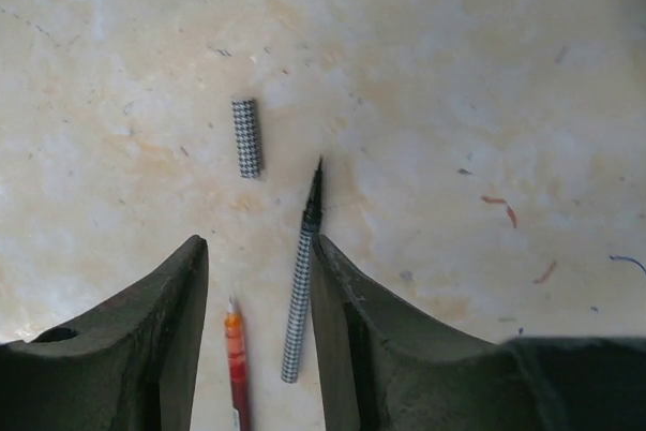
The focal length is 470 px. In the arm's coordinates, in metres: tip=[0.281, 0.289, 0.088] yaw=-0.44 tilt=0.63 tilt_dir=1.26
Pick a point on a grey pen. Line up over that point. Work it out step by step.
Grey pen: at (298, 326)
Where the gripper would land: (275, 185)
Error right in the image: about 0.013 m
Error up in the image: about -0.072 m
Image right, in the arm's axes = (cos(yaw), sin(yaw)) = (cos(-0.44), sin(-0.44)) = (0.905, -0.426)
Image up, in the arm's axes = (-sin(yaw), cos(yaw)) = (0.426, 0.905)
Move = error right * image right + error up * image up = 0.013 * (0.905, -0.426) + (-0.072) * (0.426, 0.905) = (-0.019, -0.071) m
Goal = tip + move = (0.281, 0.289) + (-0.019, -0.071) = (0.262, 0.218) m
Distance to move = sqrt((-0.019)^2 + (-0.071)^2) = 0.073 m
Lined up to begin with (within 0.02 m)? 0.073 >= 0.02, so no
